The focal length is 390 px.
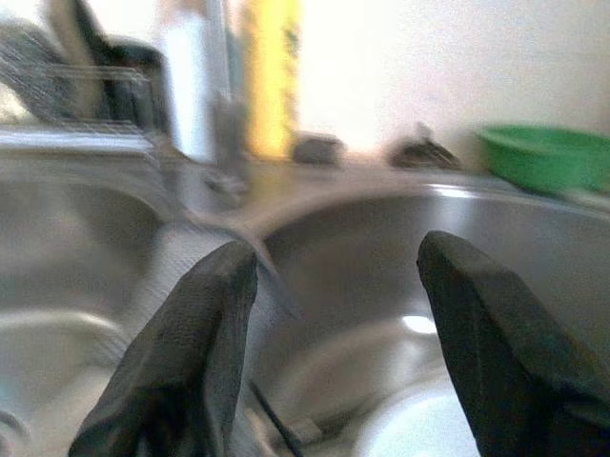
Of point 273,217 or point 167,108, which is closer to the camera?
point 273,217

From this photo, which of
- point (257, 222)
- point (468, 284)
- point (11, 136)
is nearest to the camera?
point (468, 284)

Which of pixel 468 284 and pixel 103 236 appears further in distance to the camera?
pixel 103 236

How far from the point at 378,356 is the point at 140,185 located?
272 mm

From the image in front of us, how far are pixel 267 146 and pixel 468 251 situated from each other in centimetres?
34.0

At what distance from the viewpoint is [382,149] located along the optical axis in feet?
1.495

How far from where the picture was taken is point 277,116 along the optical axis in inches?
15.48

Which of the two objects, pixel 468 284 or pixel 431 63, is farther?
pixel 431 63

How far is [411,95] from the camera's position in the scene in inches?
17.10

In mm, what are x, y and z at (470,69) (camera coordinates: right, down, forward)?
(183, -172, 428)

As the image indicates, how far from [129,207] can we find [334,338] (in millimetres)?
223

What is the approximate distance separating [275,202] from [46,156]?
0.238m

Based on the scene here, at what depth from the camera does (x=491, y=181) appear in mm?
385

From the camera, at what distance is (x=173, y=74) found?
14.10 inches

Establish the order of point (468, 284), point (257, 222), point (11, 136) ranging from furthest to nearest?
point (11, 136) → point (257, 222) → point (468, 284)

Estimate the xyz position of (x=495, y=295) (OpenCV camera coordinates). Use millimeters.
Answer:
(33, 12, 67)

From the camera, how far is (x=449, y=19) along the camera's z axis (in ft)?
1.337

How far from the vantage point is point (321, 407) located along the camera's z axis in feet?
1.089

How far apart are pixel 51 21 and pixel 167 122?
120 millimetres

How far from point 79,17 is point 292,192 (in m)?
0.230

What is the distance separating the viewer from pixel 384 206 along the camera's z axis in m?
0.366

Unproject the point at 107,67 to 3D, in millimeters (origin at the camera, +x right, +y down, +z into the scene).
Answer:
(-179, -142, 347)

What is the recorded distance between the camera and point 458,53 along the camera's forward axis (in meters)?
0.421
